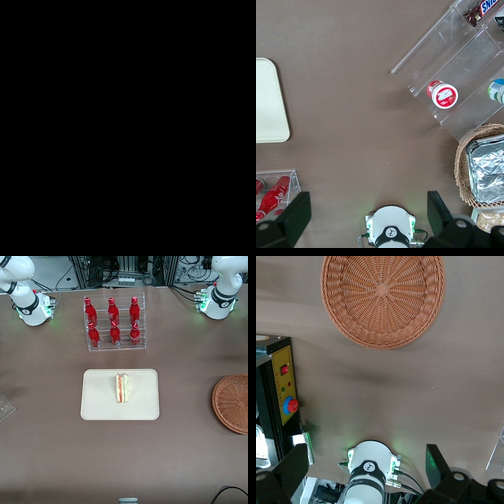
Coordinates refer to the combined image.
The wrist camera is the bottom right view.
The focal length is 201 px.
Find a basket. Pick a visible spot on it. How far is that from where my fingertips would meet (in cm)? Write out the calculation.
Where the fingertips would meet: pixel (368, 447), depth: about 16.3 cm
Basket: pixel (382, 299), depth: about 52.2 cm
Forward = object depth - fingertip depth = 52.2 - 16.3 = 35.9 cm
Right of the fingertips: about 0.9 cm
Down from the fingertips: about -27.0 cm
Distance = sqrt(forward^2 + right^2 + down^2) = sqrt(35.9^2 + 0.9^2 + (-27.0)^2) = 44.9 cm
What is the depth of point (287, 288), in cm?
54.7
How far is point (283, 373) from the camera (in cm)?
57.5
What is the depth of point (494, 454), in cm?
70.6
